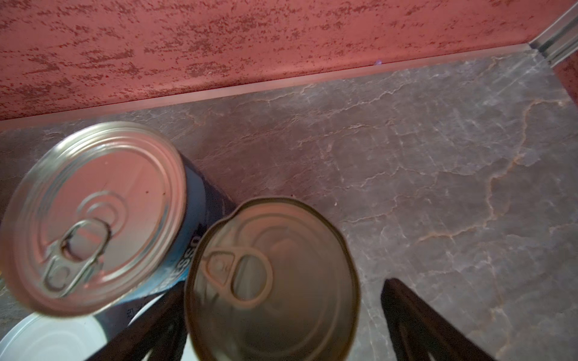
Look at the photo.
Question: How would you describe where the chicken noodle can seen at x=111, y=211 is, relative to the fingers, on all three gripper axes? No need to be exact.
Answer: Left by 8 cm, up by 3 cm, forward by 2 cm

